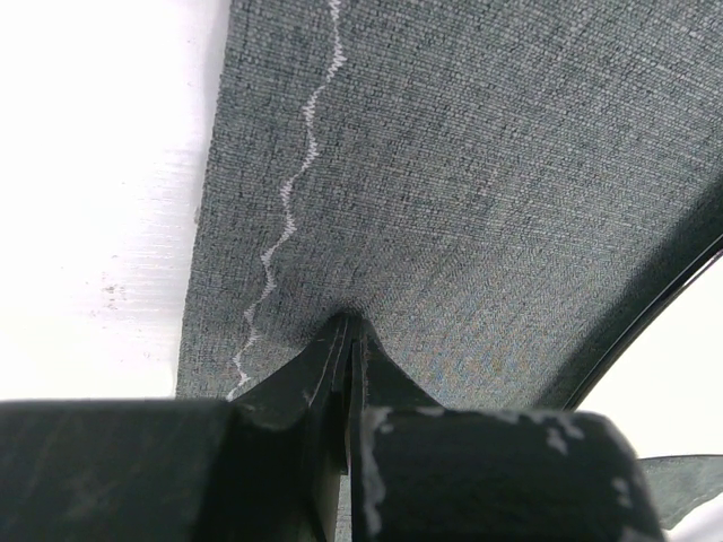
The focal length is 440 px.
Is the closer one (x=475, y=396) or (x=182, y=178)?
(x=182, y=178)

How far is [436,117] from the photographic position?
109 millimetres

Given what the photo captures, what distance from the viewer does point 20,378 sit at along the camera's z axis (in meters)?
0.132

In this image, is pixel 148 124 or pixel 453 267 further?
pixel 453 267

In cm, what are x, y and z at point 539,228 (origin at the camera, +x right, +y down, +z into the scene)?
(5.3, -1.4, 13.5)

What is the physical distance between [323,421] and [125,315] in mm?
85

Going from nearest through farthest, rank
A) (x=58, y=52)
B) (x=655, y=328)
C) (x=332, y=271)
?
(x=58, y=52) → (x=332, y=271) → (x=655, y=328)

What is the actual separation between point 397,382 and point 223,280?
6.2cm

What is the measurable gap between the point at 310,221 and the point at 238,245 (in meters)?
0.020

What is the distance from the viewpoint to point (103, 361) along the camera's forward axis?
0.441 ft

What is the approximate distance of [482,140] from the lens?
11.5 cm

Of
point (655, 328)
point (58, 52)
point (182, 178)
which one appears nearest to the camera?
point (58, 52)

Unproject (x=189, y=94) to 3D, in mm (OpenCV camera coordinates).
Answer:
(-37, -38, 91)

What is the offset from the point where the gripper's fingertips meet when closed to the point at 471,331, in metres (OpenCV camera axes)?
(0.042, 0.004, 0.007)

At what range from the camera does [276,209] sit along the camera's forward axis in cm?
11.4

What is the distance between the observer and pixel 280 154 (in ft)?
0.347

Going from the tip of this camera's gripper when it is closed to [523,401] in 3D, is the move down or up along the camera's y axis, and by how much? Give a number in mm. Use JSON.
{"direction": "down", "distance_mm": 39}

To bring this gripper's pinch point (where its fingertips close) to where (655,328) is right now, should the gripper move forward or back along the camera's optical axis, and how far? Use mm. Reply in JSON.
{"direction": "forward", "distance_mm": 26}

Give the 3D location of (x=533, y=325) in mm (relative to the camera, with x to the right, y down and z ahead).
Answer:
(62, 19, 163)

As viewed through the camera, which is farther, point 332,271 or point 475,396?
point 475,396

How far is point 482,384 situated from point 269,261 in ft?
0.341

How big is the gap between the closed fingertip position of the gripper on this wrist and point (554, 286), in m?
0.071

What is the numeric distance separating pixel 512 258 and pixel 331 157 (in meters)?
0.067

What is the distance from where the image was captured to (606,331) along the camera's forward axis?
176mm

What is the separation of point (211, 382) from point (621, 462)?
141 millimetres

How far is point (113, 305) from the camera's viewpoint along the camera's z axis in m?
0.122

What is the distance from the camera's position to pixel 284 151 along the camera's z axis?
10.6 cm
